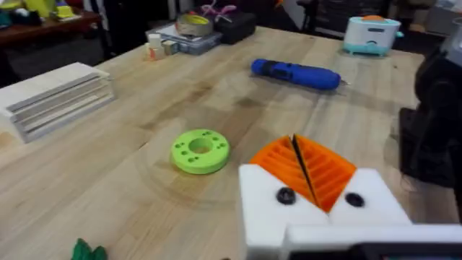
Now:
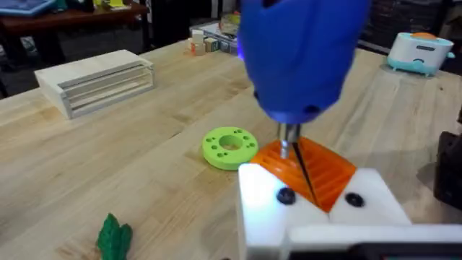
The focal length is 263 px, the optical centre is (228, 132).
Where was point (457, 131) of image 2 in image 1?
[413, 106]
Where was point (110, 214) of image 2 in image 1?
[79, 240]
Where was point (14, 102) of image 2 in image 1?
out of view
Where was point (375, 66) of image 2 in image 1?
[333, 51]
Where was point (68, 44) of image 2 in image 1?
[20, 61]
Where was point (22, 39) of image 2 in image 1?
out of view
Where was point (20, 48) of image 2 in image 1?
out of view
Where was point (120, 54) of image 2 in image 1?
[73, 68]
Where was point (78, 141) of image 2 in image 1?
[37, 166]
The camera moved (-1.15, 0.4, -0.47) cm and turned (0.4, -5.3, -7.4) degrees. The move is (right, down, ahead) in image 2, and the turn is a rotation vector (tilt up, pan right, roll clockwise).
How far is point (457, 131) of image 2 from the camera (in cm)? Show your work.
Match in image 1: (413, 106)
Lens distortion: small
With the camera's turn undone = (413, 106) rotated by (-0.4, 5.3, 7.4) degrees = (454, 133)
Parallax in x = 454 - 457 = -3 px, too small to triangulate
Estimated depth ≈ 51.7 cm
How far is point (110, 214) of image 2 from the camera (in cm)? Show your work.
Match in image 1: (79, 240)
Lens distortion: small
With the camera's turn undone = (79, 240) rotated by (-0.4, 5.3, 7.4) degrees = (97, 219)
Parallax in x = 97 - 110 = -13 px
Pixels from centre = 97 - 228 = -131 px
Depth = (focal length * move right - pixels from centre * move ahead) / parallax = (263 * (-1.15) - (-131) * (-0.47)) / (-13) = (-302.45 - 61.57) / (-13) = -364.02 / (-13) = 28.0 cm
